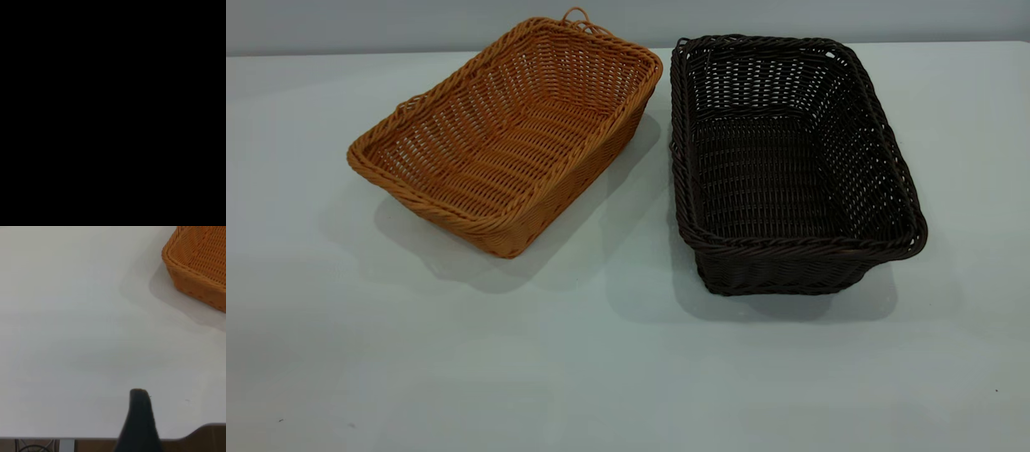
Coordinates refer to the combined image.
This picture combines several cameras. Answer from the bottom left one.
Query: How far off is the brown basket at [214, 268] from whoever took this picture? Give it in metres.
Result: 0.577 m
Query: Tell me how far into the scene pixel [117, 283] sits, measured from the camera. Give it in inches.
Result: 23.3 in
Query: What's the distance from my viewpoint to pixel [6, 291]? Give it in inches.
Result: 22.9 in
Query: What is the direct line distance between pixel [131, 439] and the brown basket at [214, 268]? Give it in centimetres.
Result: 55.3 cm
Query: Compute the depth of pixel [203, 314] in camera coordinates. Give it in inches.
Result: 22.0 in
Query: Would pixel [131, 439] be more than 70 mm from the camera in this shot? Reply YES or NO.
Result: YES
